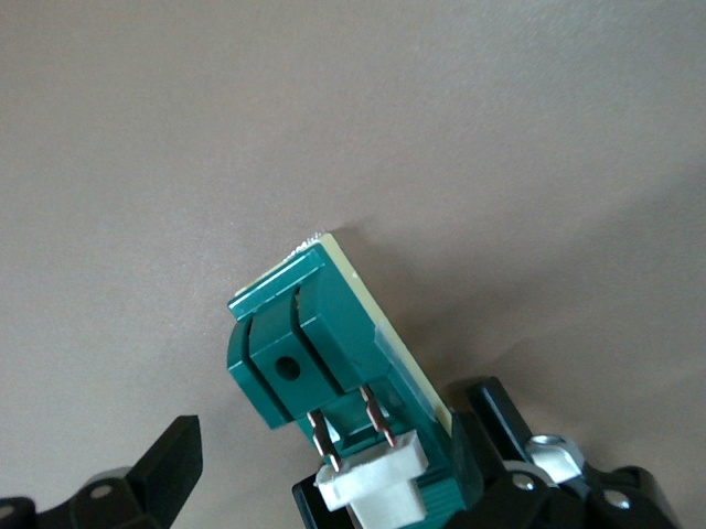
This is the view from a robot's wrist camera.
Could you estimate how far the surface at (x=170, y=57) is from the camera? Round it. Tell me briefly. Roughly 7 inches.
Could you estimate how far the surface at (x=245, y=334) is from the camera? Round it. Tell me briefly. Roughly 6 inches.
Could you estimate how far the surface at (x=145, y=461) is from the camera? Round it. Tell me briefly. Roughly 5 inches.
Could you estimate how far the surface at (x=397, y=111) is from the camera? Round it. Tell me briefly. Roughly 6 inches.
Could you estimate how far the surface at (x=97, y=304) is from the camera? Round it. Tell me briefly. Roughly 8 inches.
